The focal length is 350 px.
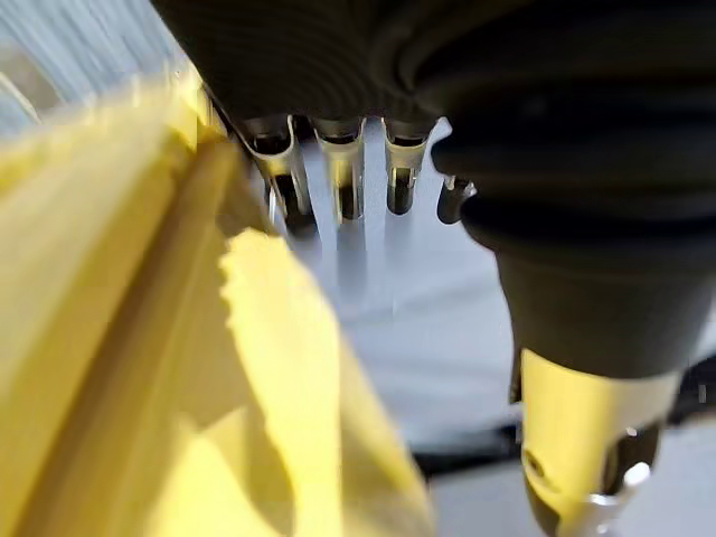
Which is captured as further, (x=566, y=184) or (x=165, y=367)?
(x=165, y=367)

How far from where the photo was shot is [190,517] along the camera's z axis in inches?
3.31

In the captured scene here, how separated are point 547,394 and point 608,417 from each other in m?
0.01

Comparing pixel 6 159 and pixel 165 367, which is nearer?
pixel 165 367

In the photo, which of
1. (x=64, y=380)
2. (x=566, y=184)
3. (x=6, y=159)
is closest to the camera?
(x=566, y=184)

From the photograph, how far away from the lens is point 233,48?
6.7cm

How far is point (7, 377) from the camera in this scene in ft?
0.22

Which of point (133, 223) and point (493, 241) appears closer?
point (493, 241)

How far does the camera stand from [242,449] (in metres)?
0.10

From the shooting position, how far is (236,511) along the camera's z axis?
0.293 ft

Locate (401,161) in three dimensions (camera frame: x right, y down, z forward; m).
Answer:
(0.014, -0.051, 0.140)

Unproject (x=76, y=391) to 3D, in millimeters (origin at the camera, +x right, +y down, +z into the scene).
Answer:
(-64, 23, 77)

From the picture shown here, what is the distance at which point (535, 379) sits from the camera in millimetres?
75

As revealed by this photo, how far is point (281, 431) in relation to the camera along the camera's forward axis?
109 mm

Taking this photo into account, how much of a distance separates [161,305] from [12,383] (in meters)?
0.03

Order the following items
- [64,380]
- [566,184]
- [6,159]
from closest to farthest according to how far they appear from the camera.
[566,184] → [64,380] → [6,159]

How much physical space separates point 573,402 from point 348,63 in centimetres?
7.9

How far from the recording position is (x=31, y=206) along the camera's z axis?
0.387ft

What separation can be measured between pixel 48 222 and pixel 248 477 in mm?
95

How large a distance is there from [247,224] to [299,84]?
0.192 ft

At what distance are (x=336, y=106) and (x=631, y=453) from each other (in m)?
0.10

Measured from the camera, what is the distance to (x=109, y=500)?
0.07 metres

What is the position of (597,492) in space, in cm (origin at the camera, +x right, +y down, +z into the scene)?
(5.1, 4.5, 7.7)
